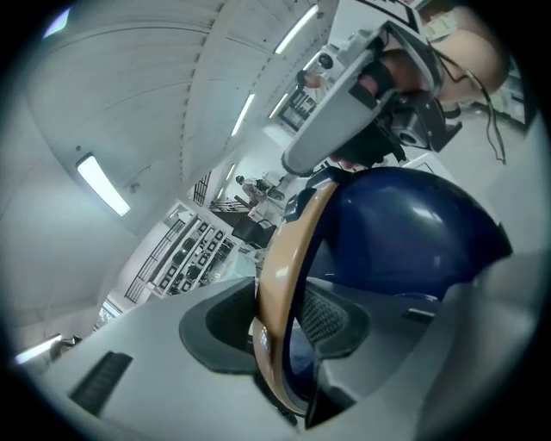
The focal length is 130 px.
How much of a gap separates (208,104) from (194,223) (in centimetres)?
260.5

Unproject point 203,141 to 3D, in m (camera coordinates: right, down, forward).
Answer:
(-1.722, -1.826, 2.697)

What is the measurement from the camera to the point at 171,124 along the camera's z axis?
1486 millimetres

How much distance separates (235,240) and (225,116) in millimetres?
3216

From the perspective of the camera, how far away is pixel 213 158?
3.889 metres

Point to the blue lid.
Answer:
(400, 232)

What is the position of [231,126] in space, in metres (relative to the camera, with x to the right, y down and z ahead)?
(-1.274, -2.679, 3.307)

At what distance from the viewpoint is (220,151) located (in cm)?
402.5

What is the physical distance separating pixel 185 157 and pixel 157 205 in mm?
1410

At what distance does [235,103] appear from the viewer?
2.543 metres

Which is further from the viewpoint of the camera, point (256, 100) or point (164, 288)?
point (256, 100)

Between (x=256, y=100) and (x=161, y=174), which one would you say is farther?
(x=256, y=100)

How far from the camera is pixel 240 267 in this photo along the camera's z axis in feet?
6.707

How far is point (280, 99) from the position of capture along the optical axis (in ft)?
13.362

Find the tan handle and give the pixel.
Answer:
[287,284]

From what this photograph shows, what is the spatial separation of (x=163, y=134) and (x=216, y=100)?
4.110 ft

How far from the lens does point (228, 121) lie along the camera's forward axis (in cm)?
296.5

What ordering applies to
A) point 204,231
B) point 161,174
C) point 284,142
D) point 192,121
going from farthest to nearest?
point 284,142, point 204,231, point 161,174, point 192,121

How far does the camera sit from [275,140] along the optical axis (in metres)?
4.592
